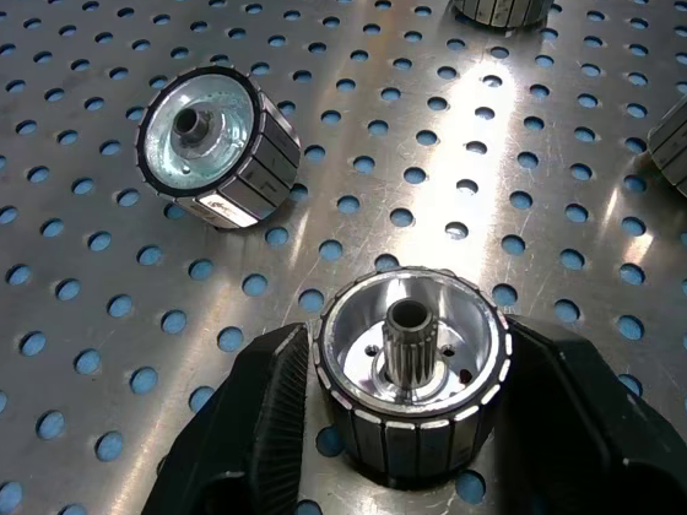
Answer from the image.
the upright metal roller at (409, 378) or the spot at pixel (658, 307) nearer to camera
the upright metal roller at (409, 378)

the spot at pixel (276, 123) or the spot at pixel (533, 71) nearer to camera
the spot at pixel (276, 123)

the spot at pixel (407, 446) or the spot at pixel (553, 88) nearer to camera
the spot at pixel (407, 446)

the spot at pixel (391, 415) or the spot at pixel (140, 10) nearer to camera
the spot at pixel (391, 415)

